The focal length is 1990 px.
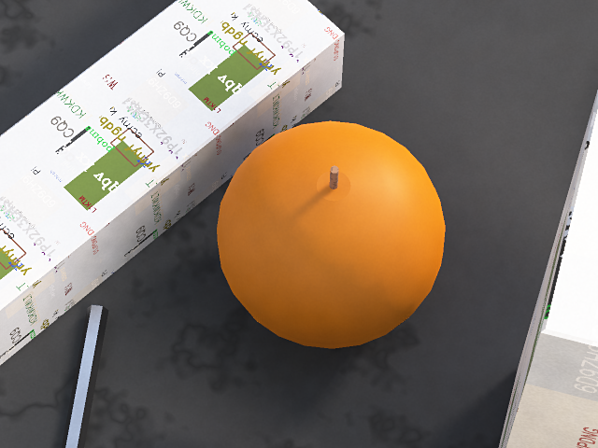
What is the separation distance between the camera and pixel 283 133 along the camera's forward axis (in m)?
0.61

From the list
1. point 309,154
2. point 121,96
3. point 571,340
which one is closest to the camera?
point 571,340

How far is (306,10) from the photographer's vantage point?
65.1cm

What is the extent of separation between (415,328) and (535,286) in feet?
0.14

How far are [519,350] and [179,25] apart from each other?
0.500ft

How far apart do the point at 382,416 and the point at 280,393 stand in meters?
0.03

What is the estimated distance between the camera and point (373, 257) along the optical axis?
0.59 metres

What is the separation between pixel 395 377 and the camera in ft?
2.08

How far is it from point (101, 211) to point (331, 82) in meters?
0.10

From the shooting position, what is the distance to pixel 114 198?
24.40 inches

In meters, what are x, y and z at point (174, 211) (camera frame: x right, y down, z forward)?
(-0.041, -0.004, 0.648)

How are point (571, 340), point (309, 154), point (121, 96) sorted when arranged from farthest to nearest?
point (121, 96), point (309, 154), point (571, 340)

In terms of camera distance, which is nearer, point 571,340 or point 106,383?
point 571,340

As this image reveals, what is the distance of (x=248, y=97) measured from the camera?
0.64m

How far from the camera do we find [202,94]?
637 mm

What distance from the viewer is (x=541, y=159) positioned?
66.9 cm

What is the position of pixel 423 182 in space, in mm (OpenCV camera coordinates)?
(38, -13, 604)

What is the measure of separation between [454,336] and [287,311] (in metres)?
0.07

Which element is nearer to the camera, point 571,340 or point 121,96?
point 571,340

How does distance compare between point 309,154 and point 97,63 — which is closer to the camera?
point 309,154

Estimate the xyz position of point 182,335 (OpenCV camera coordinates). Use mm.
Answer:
(-37, 36, 639)

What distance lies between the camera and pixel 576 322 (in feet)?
1.43

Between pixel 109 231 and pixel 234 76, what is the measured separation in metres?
0.07
